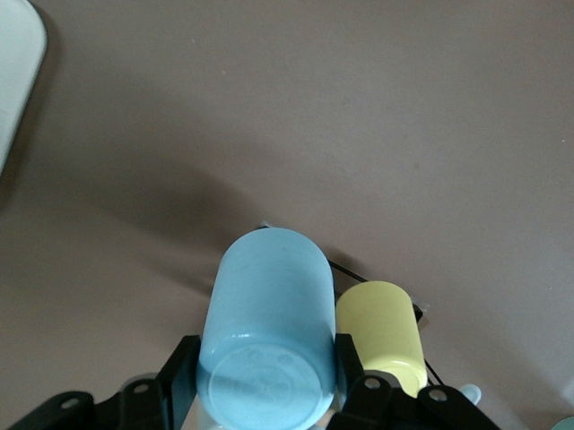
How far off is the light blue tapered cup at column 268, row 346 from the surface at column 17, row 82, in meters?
0.353 meters
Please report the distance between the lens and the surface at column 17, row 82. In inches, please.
12.5 inches
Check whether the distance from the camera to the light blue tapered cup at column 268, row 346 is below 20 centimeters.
yes
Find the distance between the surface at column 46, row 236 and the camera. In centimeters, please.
36.2 centimeters
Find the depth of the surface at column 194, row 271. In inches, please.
15.5 inches
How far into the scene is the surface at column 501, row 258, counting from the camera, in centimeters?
43.6 centimeters
